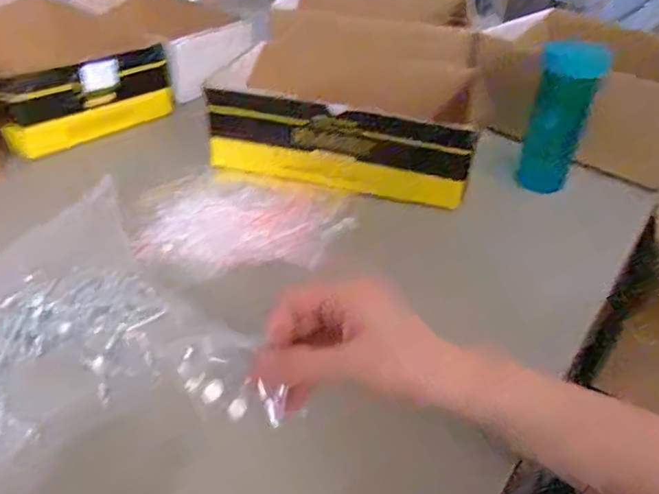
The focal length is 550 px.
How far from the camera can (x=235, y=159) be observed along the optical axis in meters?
0.642

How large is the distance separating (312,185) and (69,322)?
0.966 feet

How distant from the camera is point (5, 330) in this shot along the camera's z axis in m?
0.437

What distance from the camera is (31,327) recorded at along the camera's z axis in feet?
1.455

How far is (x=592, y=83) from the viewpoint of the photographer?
0.596 meters

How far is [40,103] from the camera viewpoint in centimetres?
66.9

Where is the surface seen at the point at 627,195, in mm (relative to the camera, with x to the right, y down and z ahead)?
(383, -66, 683)

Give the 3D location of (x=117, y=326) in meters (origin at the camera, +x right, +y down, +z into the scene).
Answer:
(-0.171, 0.064, 0.453)

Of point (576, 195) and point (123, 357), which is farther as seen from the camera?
point (576, 195)

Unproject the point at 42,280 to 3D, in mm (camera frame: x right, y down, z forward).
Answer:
(-244, 29, 486)

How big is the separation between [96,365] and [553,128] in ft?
1.802

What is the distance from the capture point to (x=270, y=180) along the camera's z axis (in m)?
0.641

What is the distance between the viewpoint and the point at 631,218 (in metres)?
0.692

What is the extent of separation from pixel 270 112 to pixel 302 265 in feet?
0.641

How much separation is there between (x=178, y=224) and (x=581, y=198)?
514 millimetres

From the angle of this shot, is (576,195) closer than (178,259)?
No

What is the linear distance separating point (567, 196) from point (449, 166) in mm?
233

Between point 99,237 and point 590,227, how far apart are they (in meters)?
0.606

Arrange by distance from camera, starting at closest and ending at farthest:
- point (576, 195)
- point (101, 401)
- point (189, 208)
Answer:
1. point (101, 401)
2. point (189, 208)
3. point (576, 195)

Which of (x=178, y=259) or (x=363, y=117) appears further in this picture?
(x=363, y=117)

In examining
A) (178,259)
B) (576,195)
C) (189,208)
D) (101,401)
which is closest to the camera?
(101,401)

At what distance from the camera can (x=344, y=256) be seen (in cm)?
54.1

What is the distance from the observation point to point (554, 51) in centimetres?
63.9
